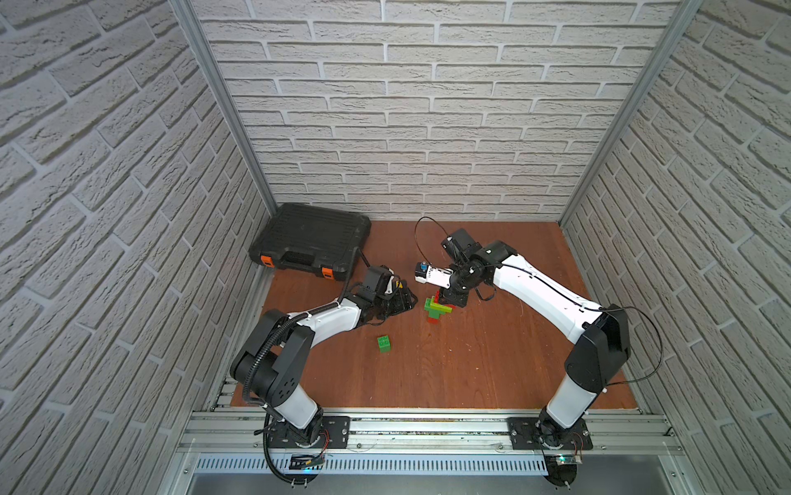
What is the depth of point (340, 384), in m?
0.83
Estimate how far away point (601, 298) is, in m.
1.04
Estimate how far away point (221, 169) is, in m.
0.89
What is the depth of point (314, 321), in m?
0.53
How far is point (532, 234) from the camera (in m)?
1.22
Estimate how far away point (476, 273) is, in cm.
60.0
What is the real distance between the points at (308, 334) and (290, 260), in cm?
63.1
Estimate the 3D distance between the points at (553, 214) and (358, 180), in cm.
81.5
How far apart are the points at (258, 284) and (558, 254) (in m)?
1.12
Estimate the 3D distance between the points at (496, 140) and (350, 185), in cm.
55.0
